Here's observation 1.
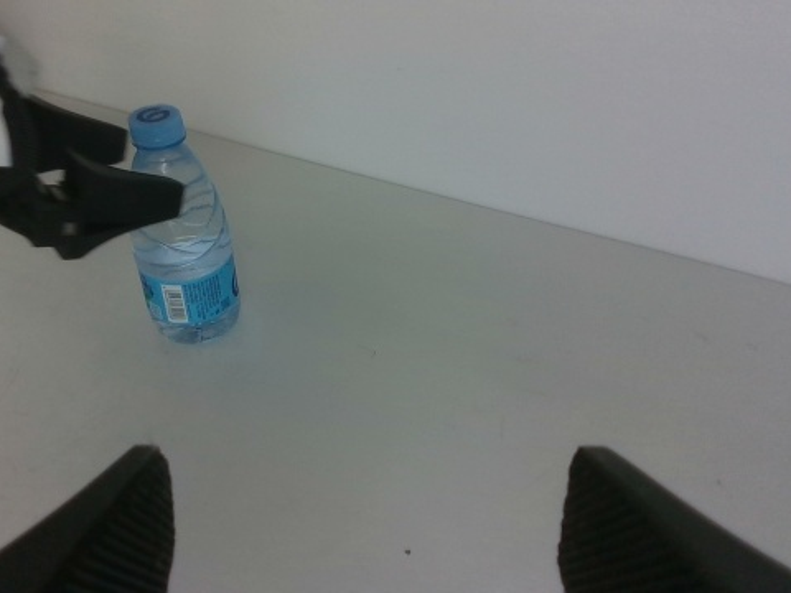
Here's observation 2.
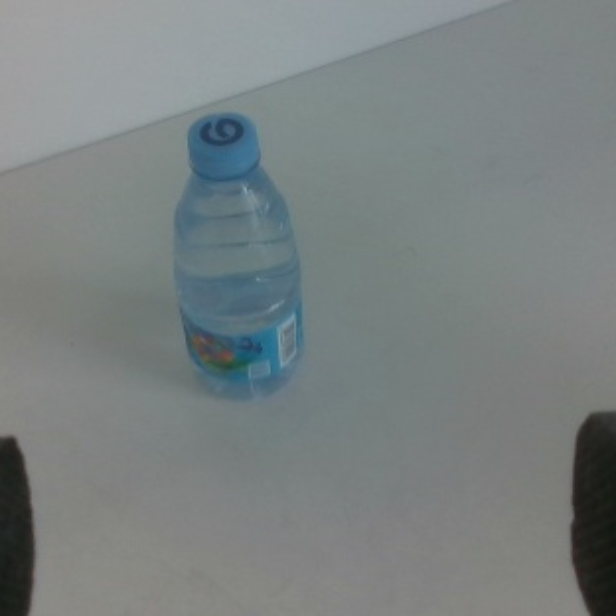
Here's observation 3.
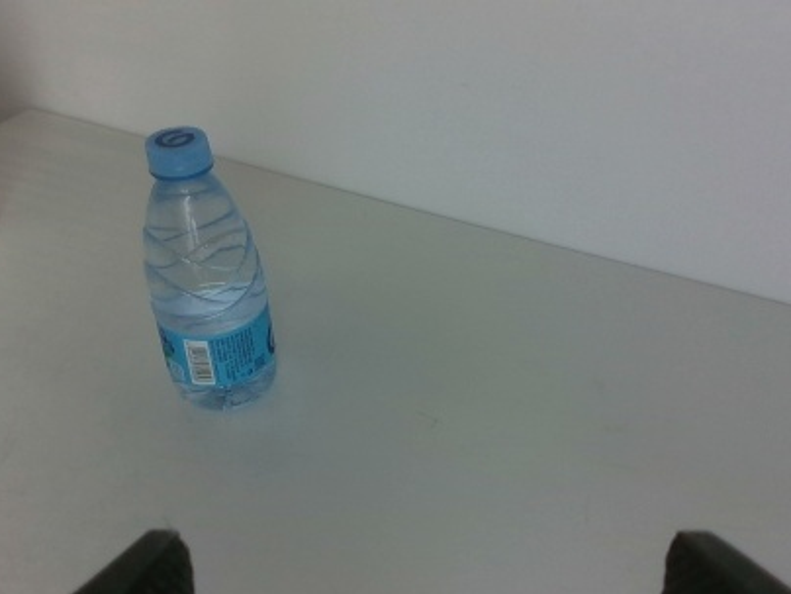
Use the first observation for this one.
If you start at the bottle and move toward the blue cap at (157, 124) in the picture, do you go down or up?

Up.

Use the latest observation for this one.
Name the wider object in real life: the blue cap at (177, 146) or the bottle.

The bottle.

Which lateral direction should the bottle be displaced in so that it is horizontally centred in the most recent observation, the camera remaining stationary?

Right.

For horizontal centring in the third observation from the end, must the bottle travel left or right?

Right.

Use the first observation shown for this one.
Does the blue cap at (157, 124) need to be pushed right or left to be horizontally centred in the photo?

Right.

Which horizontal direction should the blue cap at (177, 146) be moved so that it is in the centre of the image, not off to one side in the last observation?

Right.

